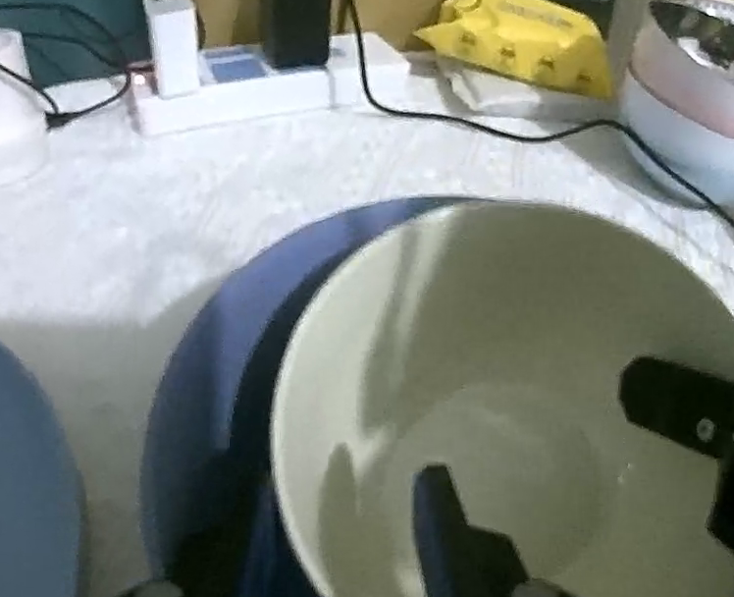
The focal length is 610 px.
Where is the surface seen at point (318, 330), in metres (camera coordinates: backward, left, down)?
(-0.129, 0.010, 0.007)

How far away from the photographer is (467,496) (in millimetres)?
168

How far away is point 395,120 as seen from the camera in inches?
15.17

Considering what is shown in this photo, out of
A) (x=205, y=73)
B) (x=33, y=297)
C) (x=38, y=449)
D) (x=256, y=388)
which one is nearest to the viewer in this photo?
(x=256, y=388)

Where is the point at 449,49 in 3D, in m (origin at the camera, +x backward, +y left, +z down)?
(-0.396, -0.059, -0.175)

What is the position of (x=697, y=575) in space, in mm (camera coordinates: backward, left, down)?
(-115, -78, 63)

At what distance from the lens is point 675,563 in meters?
0.12

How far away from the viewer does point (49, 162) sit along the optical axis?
32.8 centimetres

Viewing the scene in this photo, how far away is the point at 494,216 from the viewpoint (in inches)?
6.12

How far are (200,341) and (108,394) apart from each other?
107 millimetres

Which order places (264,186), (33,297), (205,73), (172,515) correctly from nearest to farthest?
(172,515) < (33,297) < (264,186) < (205,73)

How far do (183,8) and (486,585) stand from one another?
0.34m

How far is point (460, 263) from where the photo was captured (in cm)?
16.1

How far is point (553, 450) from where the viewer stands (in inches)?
6.85

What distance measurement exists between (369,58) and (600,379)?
310 mm

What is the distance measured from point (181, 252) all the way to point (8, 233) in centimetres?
10.3

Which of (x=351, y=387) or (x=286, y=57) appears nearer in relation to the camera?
(x=351, y=387)

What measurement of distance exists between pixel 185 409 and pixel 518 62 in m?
0.36

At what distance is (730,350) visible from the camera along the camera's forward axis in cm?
13.4

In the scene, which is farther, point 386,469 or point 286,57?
point 286,57

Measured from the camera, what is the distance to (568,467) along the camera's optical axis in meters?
0.17

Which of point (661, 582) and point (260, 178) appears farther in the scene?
point (260, 178)

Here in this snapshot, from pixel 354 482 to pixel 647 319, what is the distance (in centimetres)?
9.3
